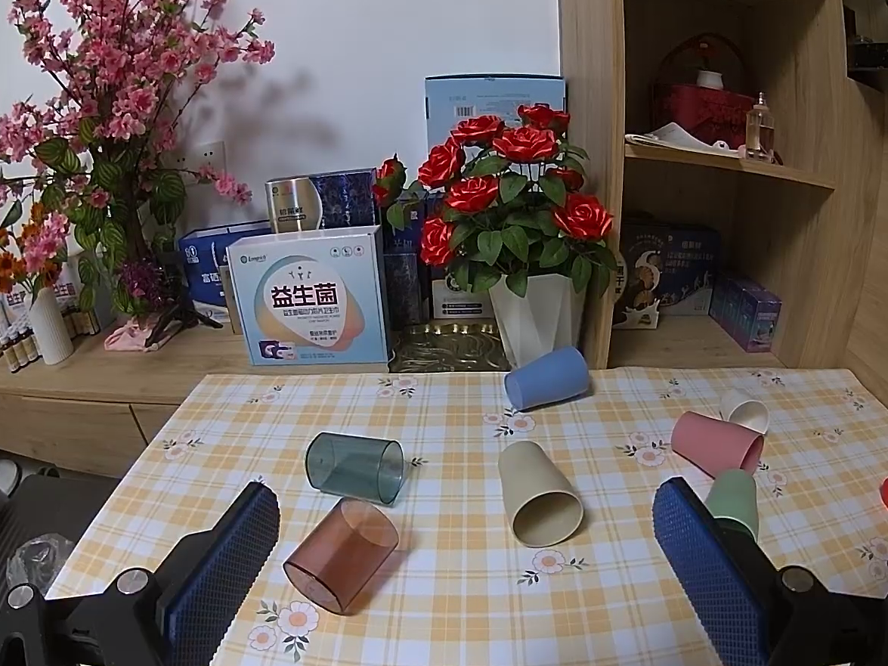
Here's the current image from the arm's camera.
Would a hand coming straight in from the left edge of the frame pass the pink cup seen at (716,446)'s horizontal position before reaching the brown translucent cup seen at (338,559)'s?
no
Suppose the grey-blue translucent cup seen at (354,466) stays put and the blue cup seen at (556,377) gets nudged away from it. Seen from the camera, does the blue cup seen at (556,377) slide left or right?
right
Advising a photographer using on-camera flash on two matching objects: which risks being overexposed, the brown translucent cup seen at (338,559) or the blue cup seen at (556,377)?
the brown translucent cup
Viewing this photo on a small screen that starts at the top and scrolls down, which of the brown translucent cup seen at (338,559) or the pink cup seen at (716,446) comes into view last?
the brown translucent cup
